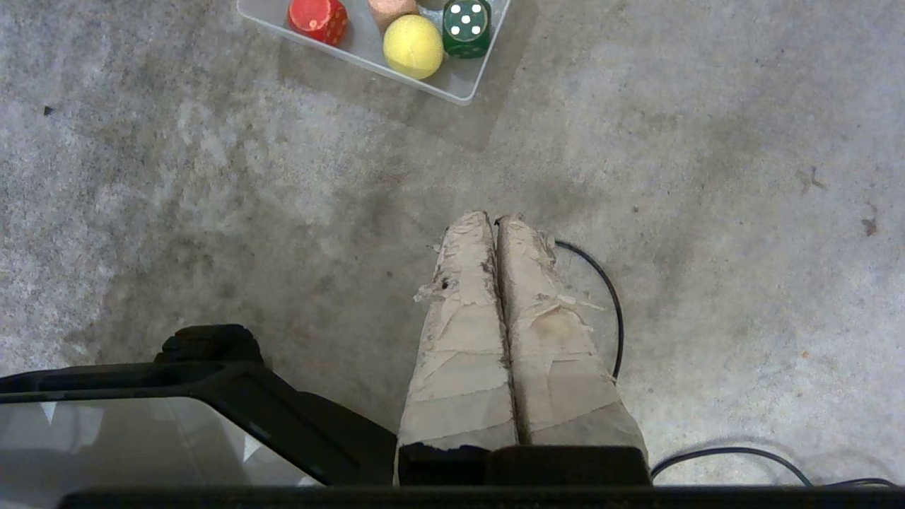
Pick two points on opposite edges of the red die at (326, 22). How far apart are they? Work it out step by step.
Real size ≈ 6.3 cm
Edge pixels: (288, 22), (347, 22)
Size in the image = 347 - 288 = 59 px
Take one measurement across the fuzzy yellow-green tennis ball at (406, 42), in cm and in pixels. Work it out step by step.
Real size ≈ 6.4 cm
Edge pixels: (385, 34), (442, 57)
Size in the image = √((442 - 385)² + (57 - 34)²) = 61 px
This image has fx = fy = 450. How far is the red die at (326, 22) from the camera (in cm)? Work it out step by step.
Depth = focal length × real size / size in the image = 450 × 6.3 / 59 = 48.1 cm
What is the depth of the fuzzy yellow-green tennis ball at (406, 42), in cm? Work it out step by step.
Depth = focal length × real size / size in the image = 450 × 6.4 / 61 = 47.2 cm
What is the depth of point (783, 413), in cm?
54.2
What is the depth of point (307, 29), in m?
0.490
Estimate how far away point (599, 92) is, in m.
0.519
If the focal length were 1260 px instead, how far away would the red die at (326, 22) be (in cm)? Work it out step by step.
Depth = focal length × real size / size in the image = 1260 × 6.3 / 59 = 134.5 cm
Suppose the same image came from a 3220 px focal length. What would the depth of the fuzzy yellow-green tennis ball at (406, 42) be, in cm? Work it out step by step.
Depth = focal length × real size / size in the image = 3220 × 6.4 / 61 = 337.8 cm
